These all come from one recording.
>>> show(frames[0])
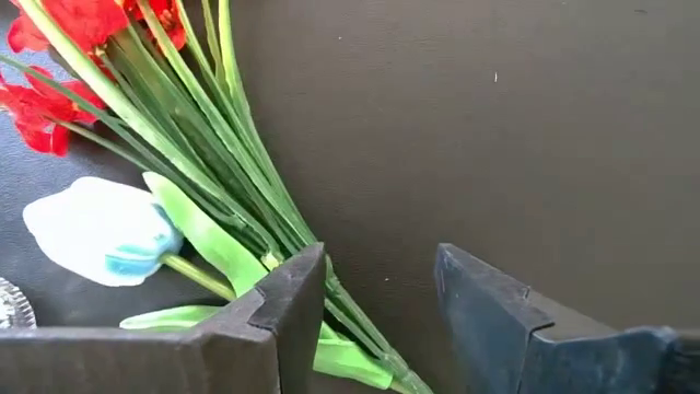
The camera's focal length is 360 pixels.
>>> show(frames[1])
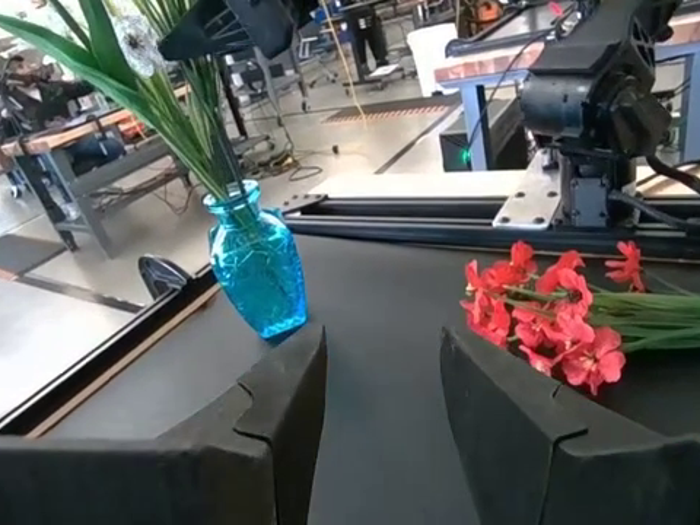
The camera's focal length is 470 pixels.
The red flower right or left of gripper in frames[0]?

left

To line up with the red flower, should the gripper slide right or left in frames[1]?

right

